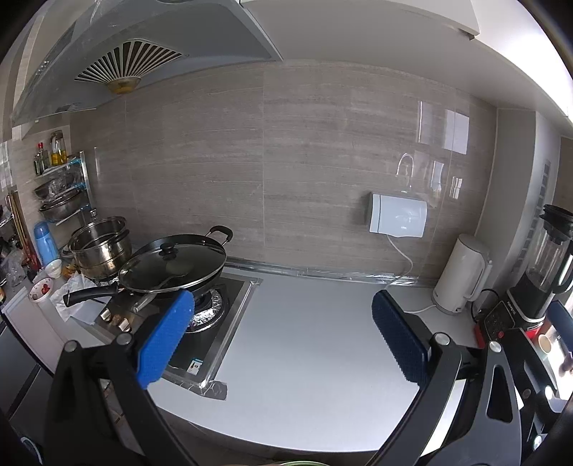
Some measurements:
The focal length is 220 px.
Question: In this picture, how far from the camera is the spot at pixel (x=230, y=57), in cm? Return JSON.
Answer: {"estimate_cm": 47.6}

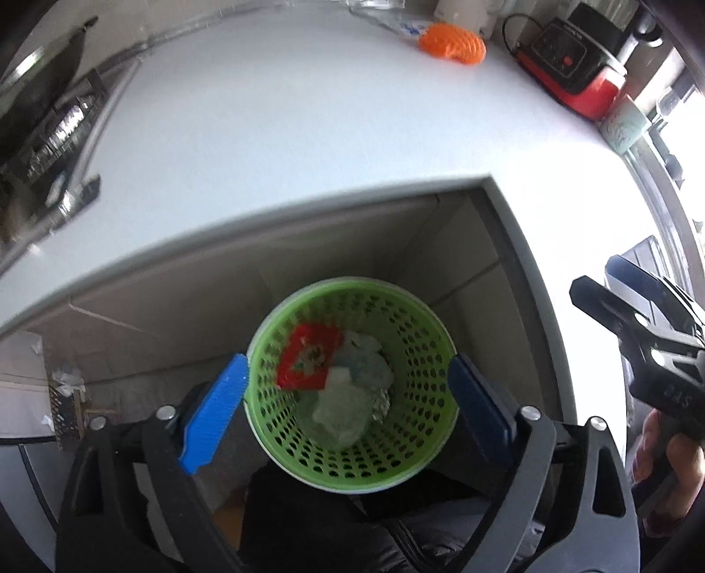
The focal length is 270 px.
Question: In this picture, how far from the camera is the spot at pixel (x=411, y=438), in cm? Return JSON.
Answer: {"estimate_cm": 34.4}

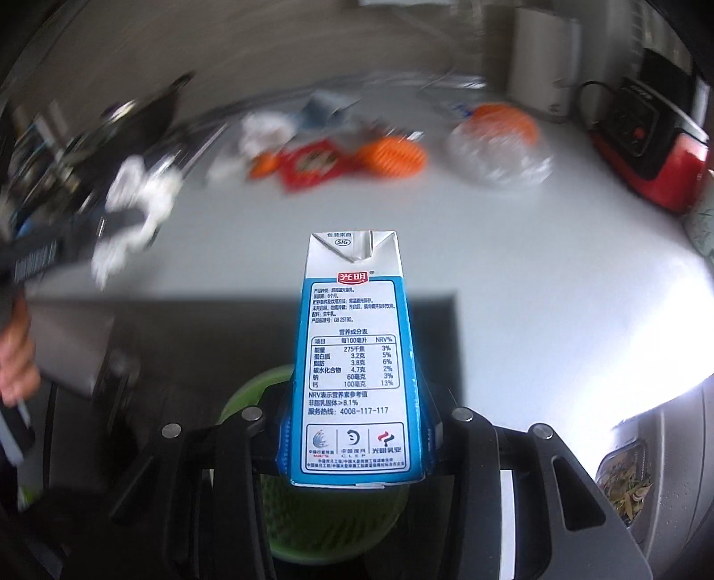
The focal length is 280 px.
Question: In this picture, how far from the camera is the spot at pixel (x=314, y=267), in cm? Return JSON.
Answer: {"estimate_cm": 11.3}

